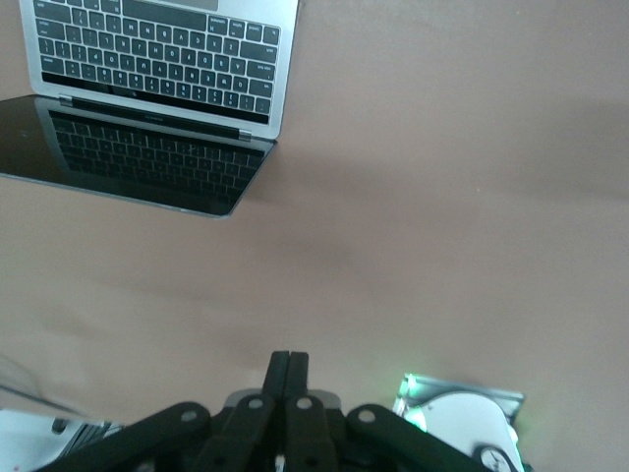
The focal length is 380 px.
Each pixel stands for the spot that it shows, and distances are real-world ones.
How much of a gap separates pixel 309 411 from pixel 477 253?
0.450 meters

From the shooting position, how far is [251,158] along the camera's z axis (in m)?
0.397

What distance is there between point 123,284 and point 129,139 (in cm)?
26.3

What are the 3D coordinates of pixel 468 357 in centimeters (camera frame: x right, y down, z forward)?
(23.2, 18.3, 57.9)

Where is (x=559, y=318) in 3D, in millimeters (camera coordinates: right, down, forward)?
(347, 115, 539)

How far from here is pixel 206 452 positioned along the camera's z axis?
0.291 feet

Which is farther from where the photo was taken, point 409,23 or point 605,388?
point 605,388

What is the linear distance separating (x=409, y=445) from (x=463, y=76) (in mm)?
421

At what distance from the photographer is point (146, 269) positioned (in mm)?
556

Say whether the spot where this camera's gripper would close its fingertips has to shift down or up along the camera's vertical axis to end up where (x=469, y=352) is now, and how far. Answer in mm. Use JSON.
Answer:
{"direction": "down", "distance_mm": 115}

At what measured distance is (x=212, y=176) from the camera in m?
0.346

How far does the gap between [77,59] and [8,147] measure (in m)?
0.174

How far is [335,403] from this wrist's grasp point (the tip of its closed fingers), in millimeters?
40

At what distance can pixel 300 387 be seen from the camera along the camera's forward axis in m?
0.130

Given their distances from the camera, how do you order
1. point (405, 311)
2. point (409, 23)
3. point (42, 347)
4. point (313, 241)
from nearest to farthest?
point (409, 23), point (313, 241), point (405, 311), point (42, 347)

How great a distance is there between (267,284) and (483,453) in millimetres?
374

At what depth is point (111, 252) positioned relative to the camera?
547 millimetres

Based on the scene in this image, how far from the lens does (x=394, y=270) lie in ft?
1.728

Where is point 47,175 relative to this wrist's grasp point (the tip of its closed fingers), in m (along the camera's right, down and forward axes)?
(-0.199, -0.108, 0.129)

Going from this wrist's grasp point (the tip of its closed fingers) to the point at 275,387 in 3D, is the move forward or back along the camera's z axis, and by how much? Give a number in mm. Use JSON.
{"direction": "back", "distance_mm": 35}

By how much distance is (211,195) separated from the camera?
0.314 meters

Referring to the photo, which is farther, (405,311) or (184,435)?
(405,311)

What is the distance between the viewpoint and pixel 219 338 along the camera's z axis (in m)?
0.599

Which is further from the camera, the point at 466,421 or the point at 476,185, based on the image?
the point at 466,421

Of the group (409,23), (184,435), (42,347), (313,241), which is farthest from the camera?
(42,347)

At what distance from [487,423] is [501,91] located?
1.521 feet

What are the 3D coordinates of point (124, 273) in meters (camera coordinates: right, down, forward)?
(-0.286, 0.054, 0.561)
